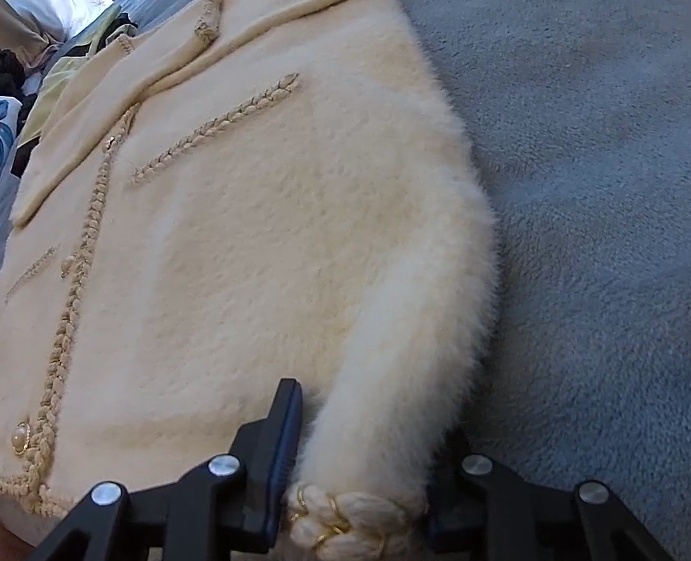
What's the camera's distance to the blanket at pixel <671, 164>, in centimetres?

That's 10.3 cm.

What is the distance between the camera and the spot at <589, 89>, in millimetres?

131 mm, roughly.

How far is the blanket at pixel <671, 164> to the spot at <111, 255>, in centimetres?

My estimate is 28.7 cm.

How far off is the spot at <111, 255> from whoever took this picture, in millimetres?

Its depth is about 215 mm.

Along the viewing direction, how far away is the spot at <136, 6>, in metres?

0.627 m from the camera.

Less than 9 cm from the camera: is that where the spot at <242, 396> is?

no

